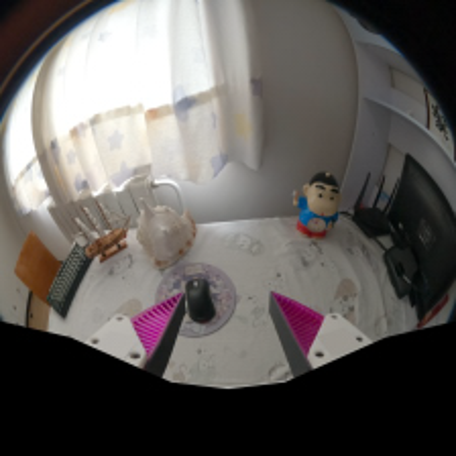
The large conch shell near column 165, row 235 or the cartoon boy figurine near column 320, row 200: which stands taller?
cartoon boy figurine

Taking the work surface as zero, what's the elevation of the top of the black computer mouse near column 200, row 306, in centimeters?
4.9

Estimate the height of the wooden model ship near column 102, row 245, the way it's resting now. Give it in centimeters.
14.9

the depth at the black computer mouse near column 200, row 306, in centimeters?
39.5

